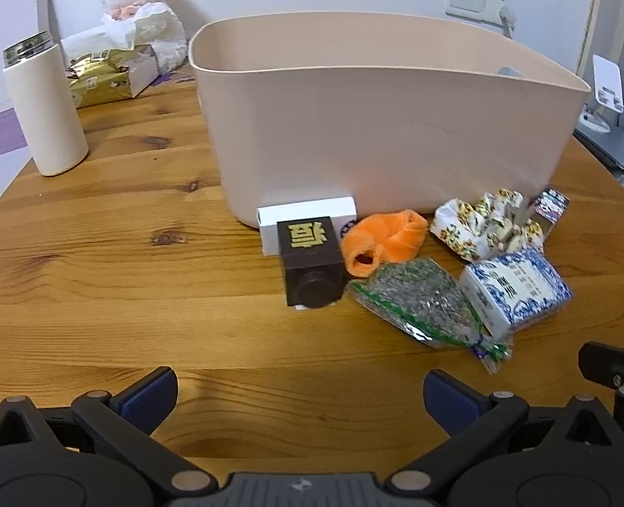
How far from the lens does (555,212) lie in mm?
249

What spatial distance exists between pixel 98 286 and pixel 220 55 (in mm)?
233

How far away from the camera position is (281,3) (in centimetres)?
59.5

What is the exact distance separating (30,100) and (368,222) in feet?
1.100

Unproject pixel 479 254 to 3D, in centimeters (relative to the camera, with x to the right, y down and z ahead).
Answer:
(11.1, -0.1, 23.1)

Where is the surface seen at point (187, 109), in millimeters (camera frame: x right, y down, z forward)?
(-152, -180, 423)

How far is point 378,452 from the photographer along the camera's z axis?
0.154 m

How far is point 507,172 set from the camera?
0.244 meters

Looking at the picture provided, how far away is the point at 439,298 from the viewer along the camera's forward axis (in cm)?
18.8

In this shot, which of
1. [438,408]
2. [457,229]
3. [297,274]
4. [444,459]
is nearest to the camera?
[444,459]

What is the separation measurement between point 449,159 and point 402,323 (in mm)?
113

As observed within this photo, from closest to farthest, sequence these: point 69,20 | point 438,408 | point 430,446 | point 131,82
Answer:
1. point 438,408
2. point 430,446
3. point 131,82
4. point 69,20

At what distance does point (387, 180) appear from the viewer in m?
0.231

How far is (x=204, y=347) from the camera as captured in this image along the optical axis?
0.194 meters

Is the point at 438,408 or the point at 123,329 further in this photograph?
the point at 123,329

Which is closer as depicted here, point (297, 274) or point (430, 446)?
point (430, 446)

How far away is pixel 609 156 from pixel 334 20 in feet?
1.764

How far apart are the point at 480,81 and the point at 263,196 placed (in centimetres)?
14.8

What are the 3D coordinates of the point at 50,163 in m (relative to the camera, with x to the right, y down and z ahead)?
(-0.275, -0.101, 0.319)

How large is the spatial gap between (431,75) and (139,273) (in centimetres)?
21.6

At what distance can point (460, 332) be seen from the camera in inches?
7.23

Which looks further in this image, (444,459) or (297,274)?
(297,274)

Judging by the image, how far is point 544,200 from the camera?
0.260m
